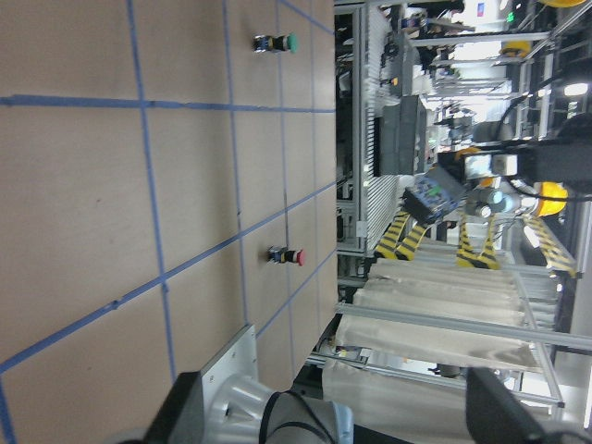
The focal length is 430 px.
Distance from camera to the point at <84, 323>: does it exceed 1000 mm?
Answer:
No.
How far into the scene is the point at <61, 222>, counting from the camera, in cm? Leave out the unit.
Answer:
43.5
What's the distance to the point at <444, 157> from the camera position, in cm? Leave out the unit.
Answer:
54.3
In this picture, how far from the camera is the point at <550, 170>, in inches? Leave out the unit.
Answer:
15.3
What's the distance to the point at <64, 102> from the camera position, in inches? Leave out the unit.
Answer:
16.7
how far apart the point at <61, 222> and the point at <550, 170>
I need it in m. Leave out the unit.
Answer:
0.475
